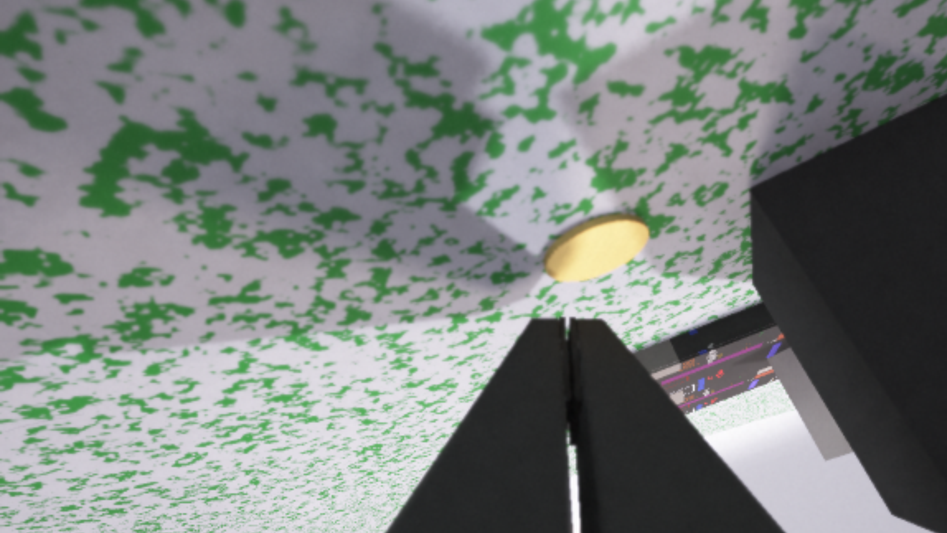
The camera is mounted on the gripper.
remaining gripper advance to the coin at 596,248? In mm, please. Number only.
5
remaining gripper advance to point 906,129? In mm, please. Number only.
16
What's the left-right separation from the fingertips to the block at 929,311? In mm, please. Number only. Positive means left.
-62
Is the pointing axis of your fingers within 10 mm of the coin at 596,248? (Y/N)
N
How far left or right of the fingertips is point 906,129? In mm, please. Number only. Use signs: + is left.
-68
